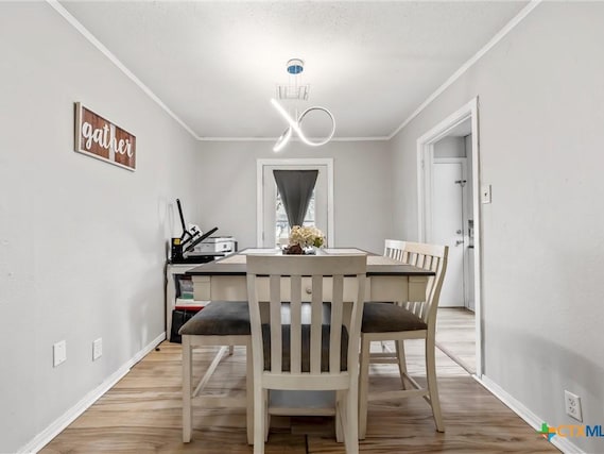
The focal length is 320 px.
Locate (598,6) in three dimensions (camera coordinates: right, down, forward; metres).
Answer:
(1.22, -0.91, 1.40)

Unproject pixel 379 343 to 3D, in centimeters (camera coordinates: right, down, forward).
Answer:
(73, 111, 312)

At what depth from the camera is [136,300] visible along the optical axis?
2.48 m

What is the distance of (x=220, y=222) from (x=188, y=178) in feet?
2.46

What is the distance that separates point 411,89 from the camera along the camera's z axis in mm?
2858

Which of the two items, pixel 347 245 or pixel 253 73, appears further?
pixel 347 245

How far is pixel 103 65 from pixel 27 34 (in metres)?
0.64

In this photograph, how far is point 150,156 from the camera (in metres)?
2.76

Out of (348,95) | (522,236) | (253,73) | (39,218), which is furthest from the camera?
(348,95)

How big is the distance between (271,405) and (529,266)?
1556mm

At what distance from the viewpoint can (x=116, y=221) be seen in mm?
2181

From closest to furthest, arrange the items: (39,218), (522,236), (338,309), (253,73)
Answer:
(338,309) < (39,218) < (522,236) < (253,73)

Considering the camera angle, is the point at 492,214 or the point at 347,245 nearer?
the point at 492,214

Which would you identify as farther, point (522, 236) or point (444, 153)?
point (444, 153)

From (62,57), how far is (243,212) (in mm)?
2759

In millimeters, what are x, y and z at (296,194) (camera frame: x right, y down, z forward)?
(-75, -439, 4325)

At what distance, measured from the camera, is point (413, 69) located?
2480 millimetres

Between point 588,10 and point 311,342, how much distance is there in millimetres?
1826

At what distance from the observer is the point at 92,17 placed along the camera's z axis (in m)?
1.75

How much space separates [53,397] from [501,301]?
2.55 metres

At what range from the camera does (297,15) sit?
1779 millimetres

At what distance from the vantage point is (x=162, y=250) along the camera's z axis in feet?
9.97

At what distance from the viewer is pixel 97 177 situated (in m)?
1.96
